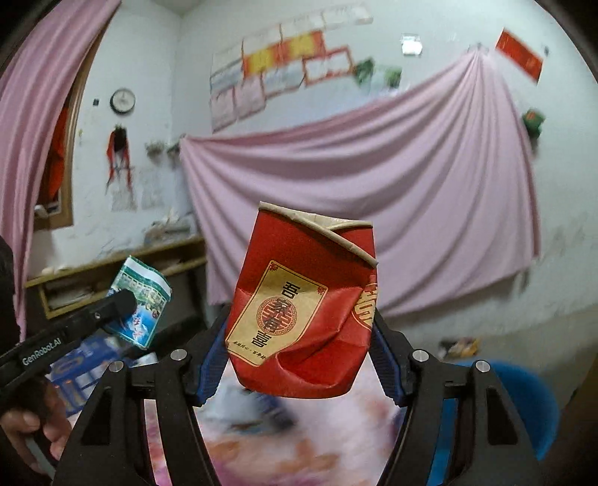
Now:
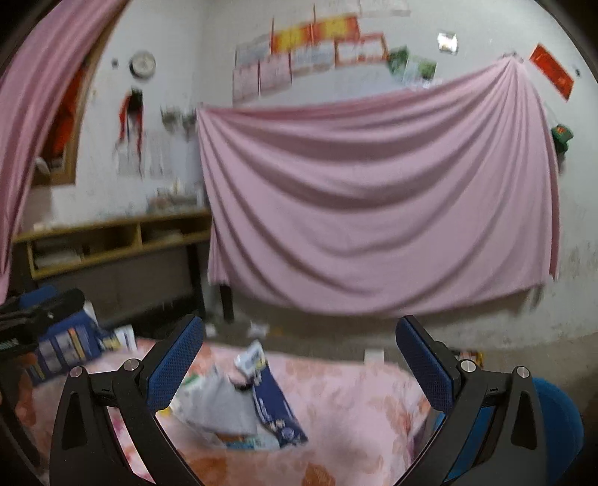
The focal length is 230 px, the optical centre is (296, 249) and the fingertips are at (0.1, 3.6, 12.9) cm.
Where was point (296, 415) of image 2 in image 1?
[292, 408]
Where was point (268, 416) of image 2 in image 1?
[270, 408]
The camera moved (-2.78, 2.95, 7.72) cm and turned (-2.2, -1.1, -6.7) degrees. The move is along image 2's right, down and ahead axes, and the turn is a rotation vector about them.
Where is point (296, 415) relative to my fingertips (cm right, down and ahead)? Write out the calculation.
In image 1: (292, 408)
Lens distortion: too large to triangulate
Depth by eye: about 20.0 cm
Right of the camera: about 0.0 cm
Down from the camera: about 17.9 cm
Offset = (right, down, depth) - fingertips = (0.0, 17.9, 20.0) - (0.1, 3.6, 12.9) = (-0.1, 14.3, 7.1) cm
Is that point where the fingertips would close? no
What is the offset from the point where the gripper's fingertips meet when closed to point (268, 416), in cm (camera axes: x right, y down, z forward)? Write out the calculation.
In image 1: (270, 408)
Lens distortion: too large to triangulate
Depth by eye: about 17.8 cm
Right of the camera: about -2.7 cm
Down from the camera: about 16.2 cm
Offset = (right, down, depth) - fingertips = (-2.7, 16.2, 17.8) - (0.1, 3.6, 12.9) = (-2.8, 12.6, 4.9) cm
Is that point where the fingertips would close? no
